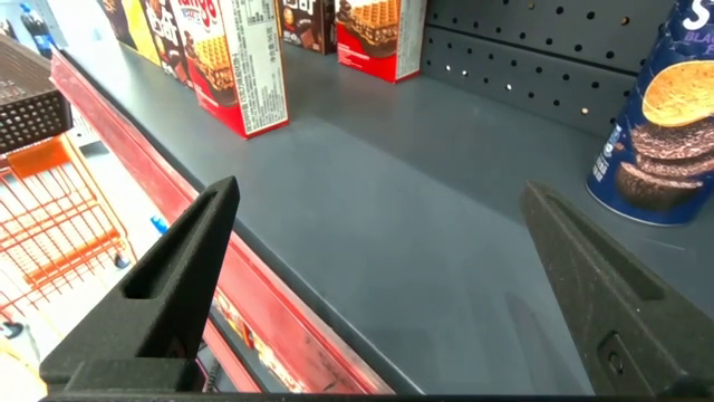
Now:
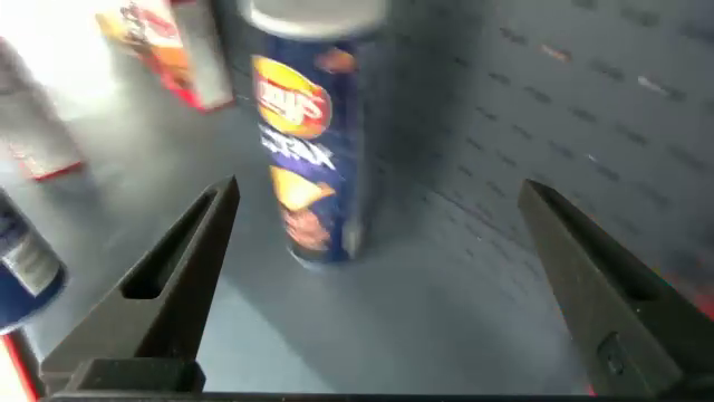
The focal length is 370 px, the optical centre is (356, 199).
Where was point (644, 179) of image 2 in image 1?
out of view
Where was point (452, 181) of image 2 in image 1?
out of view
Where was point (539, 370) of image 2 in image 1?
out of view
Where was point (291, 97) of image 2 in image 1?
out of view
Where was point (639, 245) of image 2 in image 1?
out of view
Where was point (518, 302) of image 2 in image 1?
out of view
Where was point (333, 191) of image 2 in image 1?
out of view
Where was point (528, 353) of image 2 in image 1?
out of view
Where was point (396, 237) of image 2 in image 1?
hidden
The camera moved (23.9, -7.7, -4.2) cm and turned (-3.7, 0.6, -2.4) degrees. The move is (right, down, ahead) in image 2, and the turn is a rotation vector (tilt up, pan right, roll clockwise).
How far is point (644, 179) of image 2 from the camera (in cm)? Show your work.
In image 1: out of view, so can't triangulate
Depth by eye ≈ 20.9 cm
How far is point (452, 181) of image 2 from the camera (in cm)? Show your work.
In image 1: out of view, so can't triangulate
Depth by eye ≈ 30.7 cm
